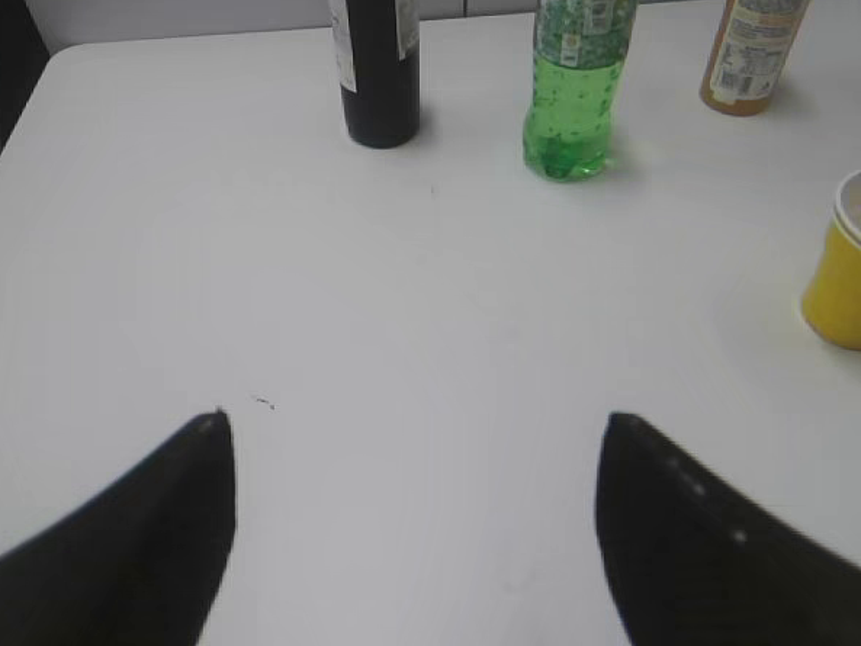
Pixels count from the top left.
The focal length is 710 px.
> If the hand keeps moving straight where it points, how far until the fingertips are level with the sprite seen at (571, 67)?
34.2cm
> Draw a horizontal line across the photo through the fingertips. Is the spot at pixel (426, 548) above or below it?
Below
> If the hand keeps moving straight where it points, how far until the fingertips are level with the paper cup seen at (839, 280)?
23.8cm
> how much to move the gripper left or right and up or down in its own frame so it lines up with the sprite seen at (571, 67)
9.7cm to the right and 4.0cm up
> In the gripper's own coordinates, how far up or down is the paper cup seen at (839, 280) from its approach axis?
5.6cm down
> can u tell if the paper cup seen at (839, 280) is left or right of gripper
Right
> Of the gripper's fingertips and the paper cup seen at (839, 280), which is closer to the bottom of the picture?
The gripper's fingertips
